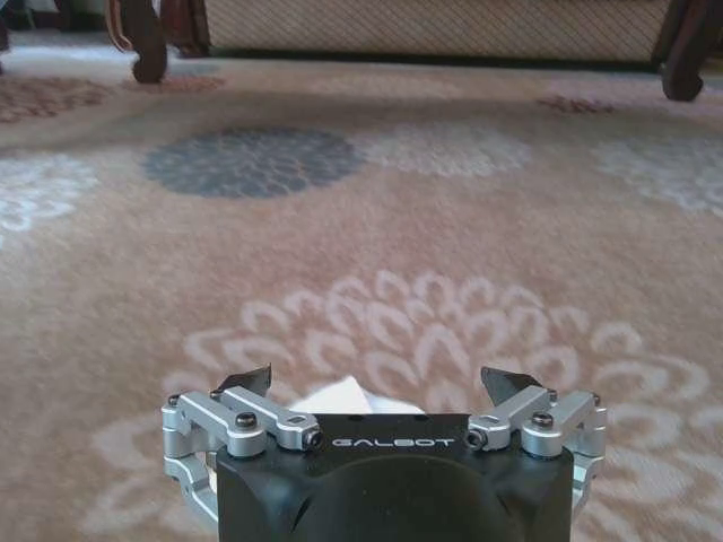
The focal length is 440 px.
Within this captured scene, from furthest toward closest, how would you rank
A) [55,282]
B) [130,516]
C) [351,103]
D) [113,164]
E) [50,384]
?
[351,103], [113,164], [55,282], [50,384], [130,516]

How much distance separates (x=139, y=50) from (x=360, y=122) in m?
0.724

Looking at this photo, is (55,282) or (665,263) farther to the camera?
(665,263)

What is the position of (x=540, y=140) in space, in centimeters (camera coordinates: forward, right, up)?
(84.9, 35.8, 25.7)

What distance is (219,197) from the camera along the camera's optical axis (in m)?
0.602

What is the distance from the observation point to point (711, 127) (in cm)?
96.3

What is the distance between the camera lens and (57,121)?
90.3 centimetres

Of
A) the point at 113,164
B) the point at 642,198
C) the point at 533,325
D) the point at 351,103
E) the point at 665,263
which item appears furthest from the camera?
the point at 351,103

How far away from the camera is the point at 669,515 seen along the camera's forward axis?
0.802 ft

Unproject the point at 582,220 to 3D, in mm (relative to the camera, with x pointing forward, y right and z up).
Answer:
(558, 289, 67)

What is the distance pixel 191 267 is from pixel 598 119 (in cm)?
97.7

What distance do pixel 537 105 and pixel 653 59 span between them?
80.5 centimetres

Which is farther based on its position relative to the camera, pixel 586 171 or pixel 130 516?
pixel 586 171

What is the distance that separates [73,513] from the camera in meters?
0.240

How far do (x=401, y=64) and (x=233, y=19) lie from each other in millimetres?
624

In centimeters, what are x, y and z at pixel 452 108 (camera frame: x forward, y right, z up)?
(105.9, 23.3, 39.6)

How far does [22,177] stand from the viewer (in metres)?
0.647

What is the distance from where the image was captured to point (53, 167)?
681 mm

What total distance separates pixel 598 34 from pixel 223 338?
171.0 centimetres

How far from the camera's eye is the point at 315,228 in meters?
0.526

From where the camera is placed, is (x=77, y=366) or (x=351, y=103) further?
(x=351, y=103)

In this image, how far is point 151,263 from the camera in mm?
456

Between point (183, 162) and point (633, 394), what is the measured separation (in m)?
0.677
